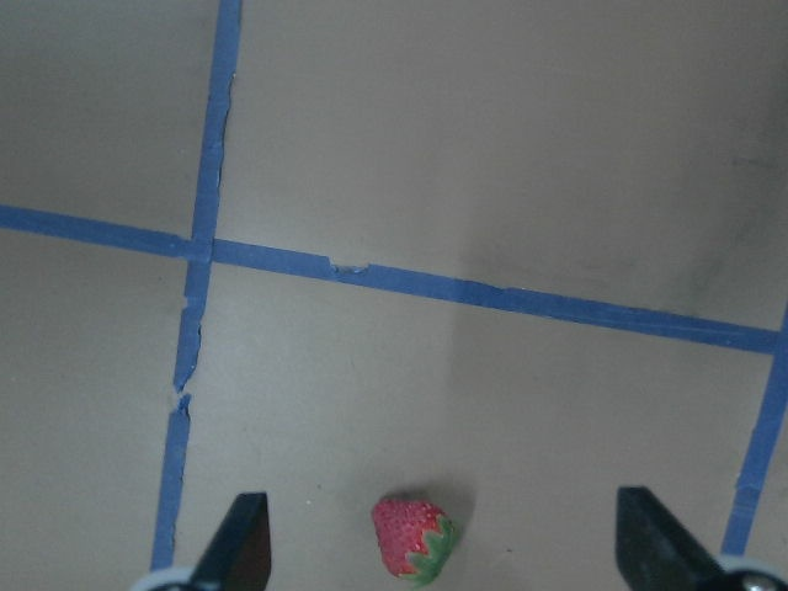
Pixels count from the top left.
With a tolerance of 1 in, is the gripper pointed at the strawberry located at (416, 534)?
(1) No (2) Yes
1
